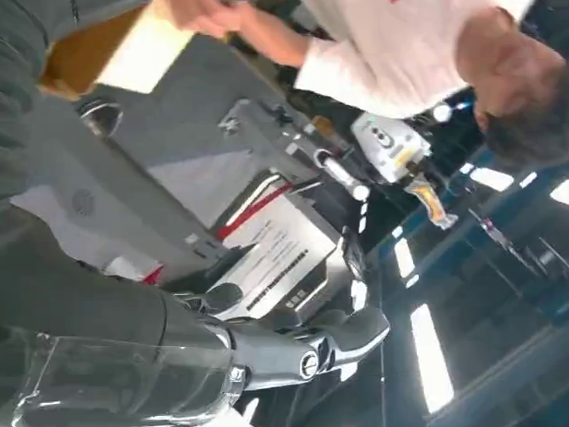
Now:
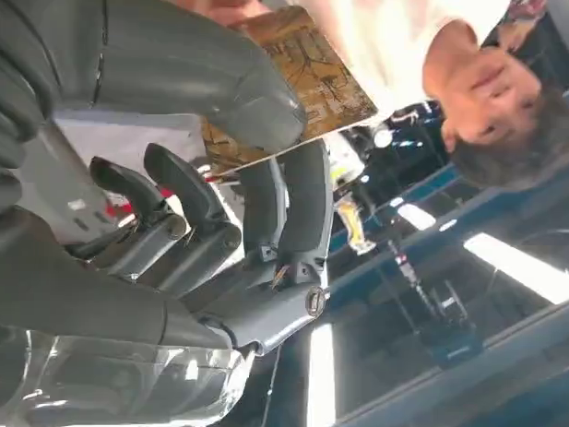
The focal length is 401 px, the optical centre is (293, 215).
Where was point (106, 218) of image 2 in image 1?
[215, 244]
